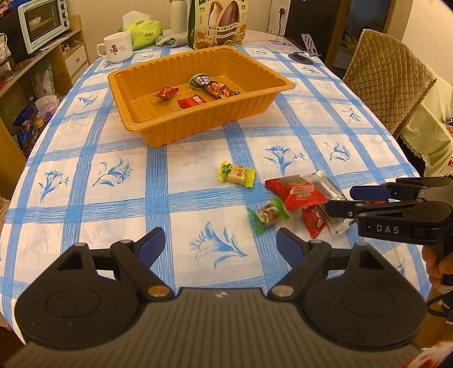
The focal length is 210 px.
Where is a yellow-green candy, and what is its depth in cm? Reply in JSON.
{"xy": [237, 174], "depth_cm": 26.1}
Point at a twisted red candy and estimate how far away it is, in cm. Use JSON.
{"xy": [166, 93], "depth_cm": 35.9}
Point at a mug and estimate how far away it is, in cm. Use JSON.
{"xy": [116, 46], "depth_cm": 45.5}
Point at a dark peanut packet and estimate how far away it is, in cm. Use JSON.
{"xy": [212, 86], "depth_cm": 36.6}
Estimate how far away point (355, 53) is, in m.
0.742
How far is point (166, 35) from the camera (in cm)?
59.9
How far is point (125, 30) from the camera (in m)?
0.514
